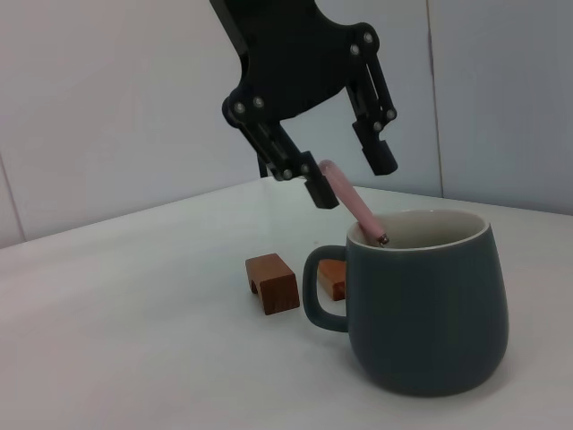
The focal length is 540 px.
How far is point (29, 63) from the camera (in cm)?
77.3
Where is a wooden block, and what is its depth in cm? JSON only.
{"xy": [271, 278], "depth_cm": 42.8}
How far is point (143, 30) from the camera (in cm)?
85.2
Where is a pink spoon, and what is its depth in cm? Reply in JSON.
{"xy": [343, 188], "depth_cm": 32.2}
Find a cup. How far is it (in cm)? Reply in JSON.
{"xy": [426, 326], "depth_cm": 28.6}
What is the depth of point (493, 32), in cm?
59.1
